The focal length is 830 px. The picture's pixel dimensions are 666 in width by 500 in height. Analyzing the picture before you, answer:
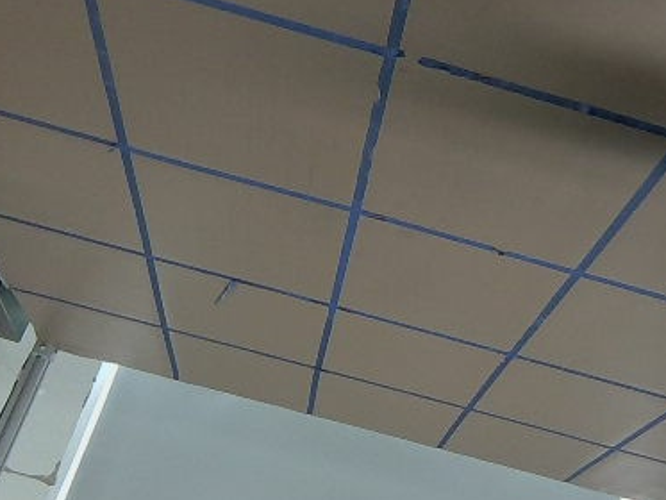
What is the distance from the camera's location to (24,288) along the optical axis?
1.271 meters

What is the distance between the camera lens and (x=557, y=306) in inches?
36.28

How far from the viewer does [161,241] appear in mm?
1028

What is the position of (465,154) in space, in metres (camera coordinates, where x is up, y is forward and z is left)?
(0.084, 0.725, -0.116)

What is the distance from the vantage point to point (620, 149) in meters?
0.666

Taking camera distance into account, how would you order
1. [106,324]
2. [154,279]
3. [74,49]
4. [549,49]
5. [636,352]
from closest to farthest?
[549,49], [74,49], [636,352], [154,279], [106,324]

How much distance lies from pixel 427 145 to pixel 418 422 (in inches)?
29.84

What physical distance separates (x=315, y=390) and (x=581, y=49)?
2.929 feet

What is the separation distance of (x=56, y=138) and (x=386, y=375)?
1.931 feet

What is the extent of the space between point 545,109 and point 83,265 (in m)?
0.717

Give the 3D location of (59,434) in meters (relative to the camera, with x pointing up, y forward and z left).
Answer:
(-0.549, 2.539, 0.806)

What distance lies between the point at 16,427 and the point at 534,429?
2.777ft

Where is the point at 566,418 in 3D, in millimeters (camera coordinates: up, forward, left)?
(-253, 1214, -350)

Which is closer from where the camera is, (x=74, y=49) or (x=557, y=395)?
(x=74, y=49)

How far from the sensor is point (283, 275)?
1.026m

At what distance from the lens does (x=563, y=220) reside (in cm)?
77.6

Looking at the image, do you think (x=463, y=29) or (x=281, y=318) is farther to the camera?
(x=281, y=318)

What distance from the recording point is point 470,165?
2.423 ft

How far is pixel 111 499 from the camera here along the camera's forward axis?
2.479 meters

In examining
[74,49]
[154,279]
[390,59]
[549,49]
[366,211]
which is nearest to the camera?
[549,49]

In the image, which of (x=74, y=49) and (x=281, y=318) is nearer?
(x=74, y=49)

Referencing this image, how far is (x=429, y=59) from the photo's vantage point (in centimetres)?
63.7

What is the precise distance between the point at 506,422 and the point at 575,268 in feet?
1.658
